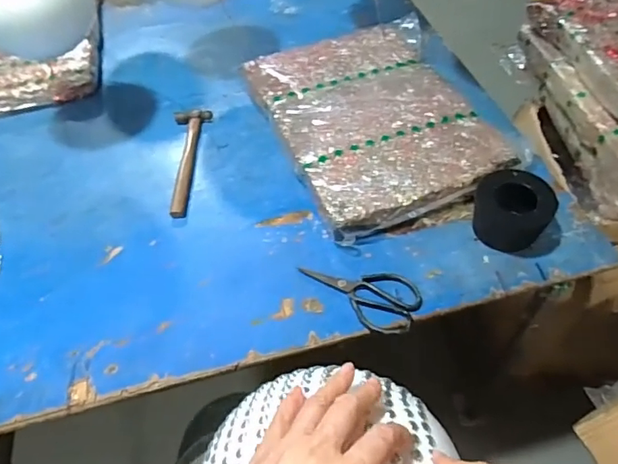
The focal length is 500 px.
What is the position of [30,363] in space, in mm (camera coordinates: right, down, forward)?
(-392, 185, 712)

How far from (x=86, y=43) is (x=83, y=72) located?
130 millimetres

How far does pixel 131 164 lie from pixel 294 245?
15.08 inches

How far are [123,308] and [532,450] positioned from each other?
3.633 ft

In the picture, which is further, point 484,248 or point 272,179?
point 272,179

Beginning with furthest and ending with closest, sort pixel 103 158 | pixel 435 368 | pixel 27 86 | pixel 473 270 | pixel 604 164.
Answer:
1. pixel 435 368
2. pixel 27 86
3. pixel 103 158
4. pixel 604 164
5. pixel 473 270

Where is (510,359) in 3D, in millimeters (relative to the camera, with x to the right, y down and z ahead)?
(514, 324, 1288)

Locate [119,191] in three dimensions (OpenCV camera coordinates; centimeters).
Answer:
(-34.8, -7.4, 92.7)

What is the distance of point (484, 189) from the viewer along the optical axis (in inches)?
30.58

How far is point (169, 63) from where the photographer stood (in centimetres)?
120.2

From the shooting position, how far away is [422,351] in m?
1.232

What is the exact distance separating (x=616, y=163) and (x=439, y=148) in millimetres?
298

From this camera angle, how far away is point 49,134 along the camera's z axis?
105.3cm

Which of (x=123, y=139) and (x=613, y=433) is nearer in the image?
(x=613, y=433)

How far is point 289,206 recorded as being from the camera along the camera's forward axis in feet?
2.916

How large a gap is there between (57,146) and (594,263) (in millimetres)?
1007

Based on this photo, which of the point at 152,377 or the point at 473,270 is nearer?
the point at 152,377

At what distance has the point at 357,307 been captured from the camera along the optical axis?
0.742m

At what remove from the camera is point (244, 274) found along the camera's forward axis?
2.604ft

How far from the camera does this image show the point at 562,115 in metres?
1.011

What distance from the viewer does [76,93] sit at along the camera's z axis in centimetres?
111.1

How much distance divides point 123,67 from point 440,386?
109.6 cm

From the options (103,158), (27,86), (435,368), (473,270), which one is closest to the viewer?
(473,270)
